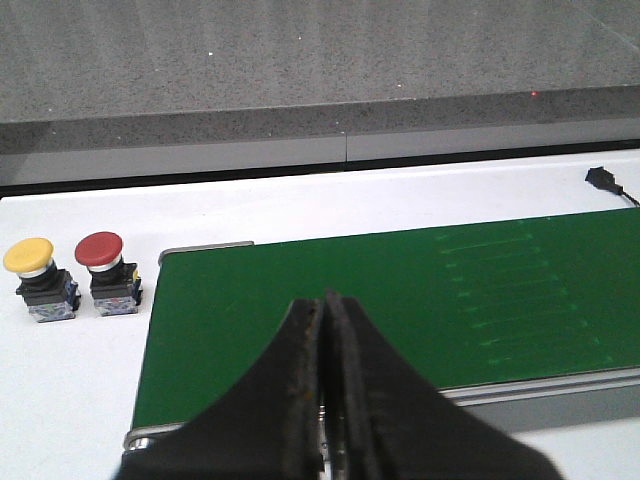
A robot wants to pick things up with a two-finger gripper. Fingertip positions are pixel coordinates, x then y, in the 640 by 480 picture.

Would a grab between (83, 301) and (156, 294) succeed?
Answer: No

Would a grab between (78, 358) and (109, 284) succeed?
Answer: No

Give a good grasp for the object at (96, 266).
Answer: [[75, 272], [143, 269]]

